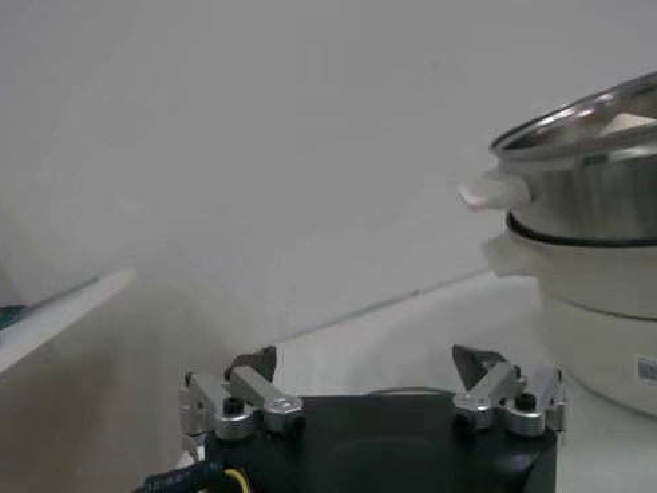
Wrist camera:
The straight-line distance between the surface at (527, 208) and the surface at (75, 409) is 81 cm.
The picture puts the surface at (75, 409) at a depth of 78 cm.
The camera sees the surface at (3, 410) at a depth of 79 cm.
The nearer to the camera, of the surface at (592, 115) and the surface at (394, 146), is the surface at (592, 115).
In camera coordinates, the surface at (482, 91) has a depth of 62 cm.
The actual distance between the surface at (592, 115) and the surface at (482, 91) is close to 21 cm.
From where the picture was taken, the surface at (193, 322) is about 74 cm away.
The distance of the surface at (394, 146) from the surface at (193, 322) is about 43 cm.
